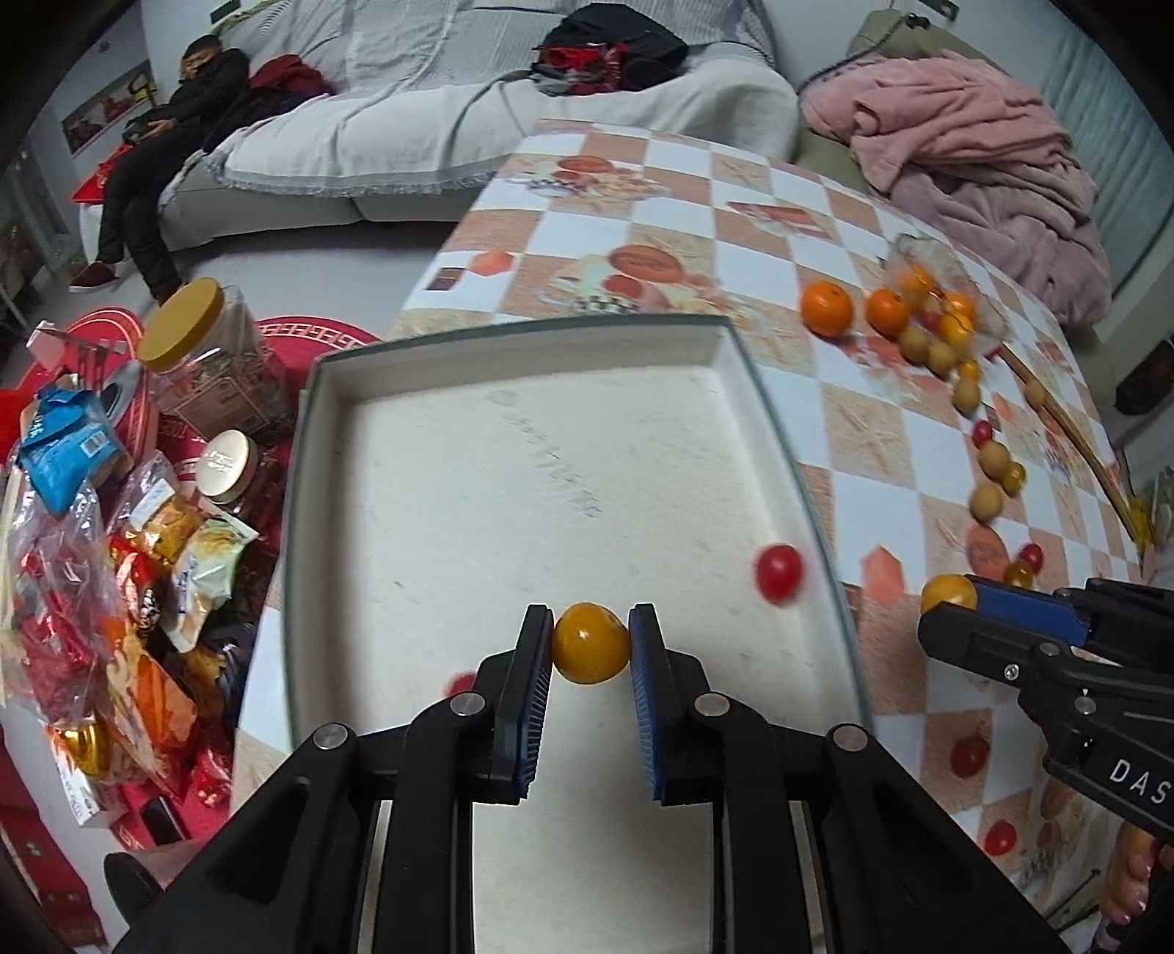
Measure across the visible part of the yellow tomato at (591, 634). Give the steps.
True size ≈ 2.2 cm
Endpoints: (591, 602), (591, 685)
Apparent size = 685 - 602 = 83 px
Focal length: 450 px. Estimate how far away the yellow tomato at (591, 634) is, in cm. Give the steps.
Depth = focal length * true size / apparent size = 450 * 2.2 / 83 = 11.9 cm
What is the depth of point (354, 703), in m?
0.150
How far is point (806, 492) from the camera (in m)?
0.174
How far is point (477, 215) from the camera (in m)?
0.293
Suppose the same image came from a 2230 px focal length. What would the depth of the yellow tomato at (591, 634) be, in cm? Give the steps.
Depth = focal length * true size / apparent size = 2230 * 2.2 / 83 = 59.1 cm
